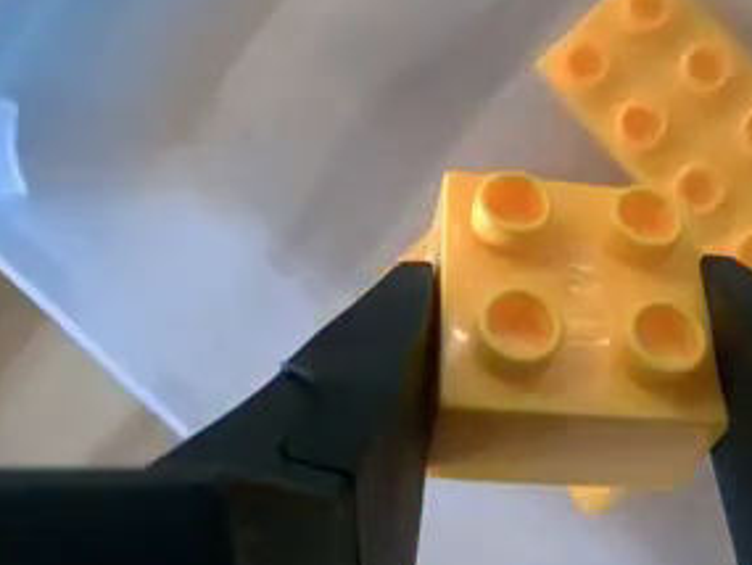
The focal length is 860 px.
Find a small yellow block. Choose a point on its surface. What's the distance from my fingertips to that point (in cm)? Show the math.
Where the fingertips would meet: at (567, 307), depth: about 11.0 cm
Small yellow block: at (568, 323), depth: about 9.2 cm
Ahead = object depth - fingertip depth = 9.2 - 11.0 = -1.8 cm
Right of the fingertips: about -0.1 cm
Down from the fingertips: about -0.1 cm
Total distance = sqrt(ahead^2 + right^2 + down^2) = sqrt((-1.8)^2 + (-0.1)^2 + (-0.1)^2) = 1.8 cm
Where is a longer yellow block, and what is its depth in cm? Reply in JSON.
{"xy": [711, 130], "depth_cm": 16.3}
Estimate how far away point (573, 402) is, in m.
0.086
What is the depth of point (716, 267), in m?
0.101
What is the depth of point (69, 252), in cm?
16.1
